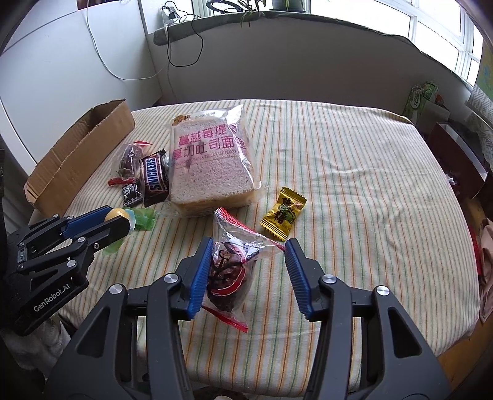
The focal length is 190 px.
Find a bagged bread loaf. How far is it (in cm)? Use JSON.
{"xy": [213, 172], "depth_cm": 16.8}
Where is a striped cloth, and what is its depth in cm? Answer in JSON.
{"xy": [380, 218], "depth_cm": 16.4}
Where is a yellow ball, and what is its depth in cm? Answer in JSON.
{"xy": [117, 211], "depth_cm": 14.0}
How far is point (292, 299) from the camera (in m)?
0.132
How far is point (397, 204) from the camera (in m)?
0.171
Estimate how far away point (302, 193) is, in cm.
19.5
